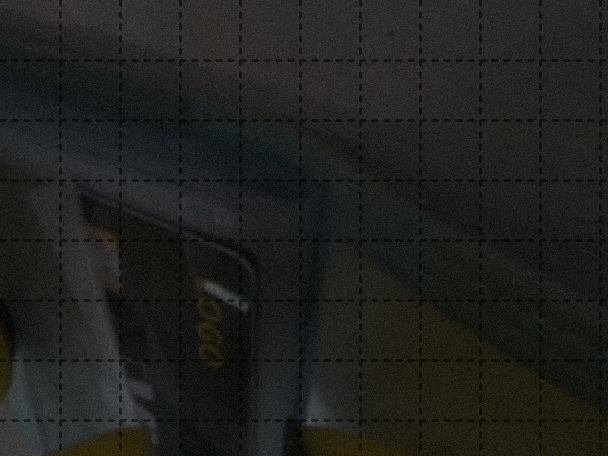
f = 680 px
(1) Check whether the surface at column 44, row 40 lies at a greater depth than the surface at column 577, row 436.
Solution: Yes
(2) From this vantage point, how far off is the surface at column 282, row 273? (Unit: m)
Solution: Roughly 0.088 metres.
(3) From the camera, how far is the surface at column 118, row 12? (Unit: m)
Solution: Approximately 0.097 metres.
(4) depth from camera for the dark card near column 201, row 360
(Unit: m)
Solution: Around 0.097 metres.
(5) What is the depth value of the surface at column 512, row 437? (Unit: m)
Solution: Its depth is about 0.091 metres.
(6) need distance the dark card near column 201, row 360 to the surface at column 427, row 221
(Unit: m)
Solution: About 0.038 metres.
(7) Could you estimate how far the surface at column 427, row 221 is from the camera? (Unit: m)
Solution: Around 0.085 metres.
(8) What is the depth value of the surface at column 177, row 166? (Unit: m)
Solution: I'd estimate 0.089 metres.
